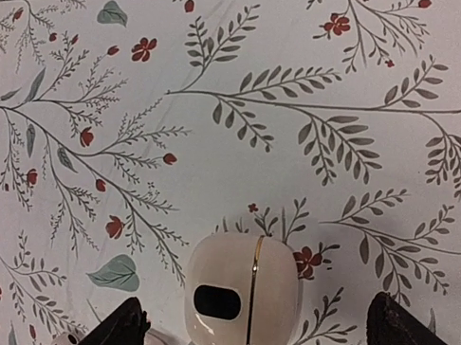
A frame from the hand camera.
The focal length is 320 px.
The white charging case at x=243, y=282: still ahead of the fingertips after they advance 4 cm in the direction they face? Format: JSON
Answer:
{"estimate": false}
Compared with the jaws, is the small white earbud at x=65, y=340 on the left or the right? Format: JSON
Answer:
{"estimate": "left"}
